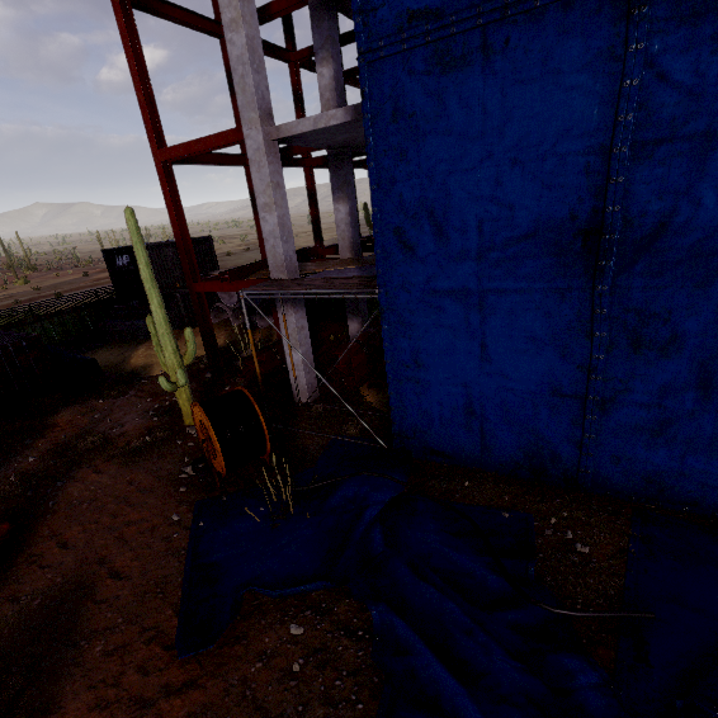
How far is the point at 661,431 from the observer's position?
6.96m

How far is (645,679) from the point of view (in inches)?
189

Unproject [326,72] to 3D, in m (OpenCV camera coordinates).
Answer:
(-1.04, -8.97, 13.11)

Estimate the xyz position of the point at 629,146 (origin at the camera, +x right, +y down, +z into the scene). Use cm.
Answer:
(378, -296, 589)

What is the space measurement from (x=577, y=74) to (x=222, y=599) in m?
9.45

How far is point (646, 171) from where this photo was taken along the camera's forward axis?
19.4 feet

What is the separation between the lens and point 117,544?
311 inches

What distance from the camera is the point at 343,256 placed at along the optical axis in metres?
15.1

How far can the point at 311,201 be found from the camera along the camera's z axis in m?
19.5

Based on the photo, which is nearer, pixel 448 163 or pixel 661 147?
pixel 661 147

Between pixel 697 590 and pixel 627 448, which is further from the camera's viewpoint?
pixel 627 448

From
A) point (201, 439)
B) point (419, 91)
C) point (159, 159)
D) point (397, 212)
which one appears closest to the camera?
point (419, 91)

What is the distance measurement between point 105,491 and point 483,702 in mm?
9160

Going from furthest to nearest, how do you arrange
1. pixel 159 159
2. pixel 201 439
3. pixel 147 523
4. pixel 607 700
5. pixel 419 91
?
pixel 159 159
pixel 201 439
pixel 147 523
pixel 419 91
pixel 607 700

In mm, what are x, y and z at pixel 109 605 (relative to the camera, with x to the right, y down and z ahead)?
(-4197, 4156, 6564)

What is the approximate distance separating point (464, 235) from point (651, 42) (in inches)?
127

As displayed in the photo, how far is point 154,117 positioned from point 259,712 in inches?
580

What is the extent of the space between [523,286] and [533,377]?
1.72 m

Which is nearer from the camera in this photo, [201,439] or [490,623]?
[490,623]

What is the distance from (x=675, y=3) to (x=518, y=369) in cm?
526

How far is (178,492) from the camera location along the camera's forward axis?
931 cm

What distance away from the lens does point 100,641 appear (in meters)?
5.98

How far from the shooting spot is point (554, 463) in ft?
26.3
